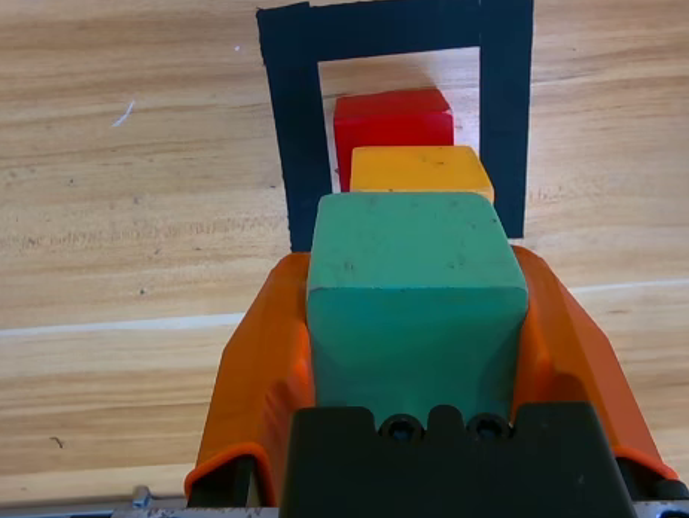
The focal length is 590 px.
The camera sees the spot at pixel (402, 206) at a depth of 13 centimeters.
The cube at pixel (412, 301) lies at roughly 11 centimeters from the camera.
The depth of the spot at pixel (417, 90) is 23 centimeters.
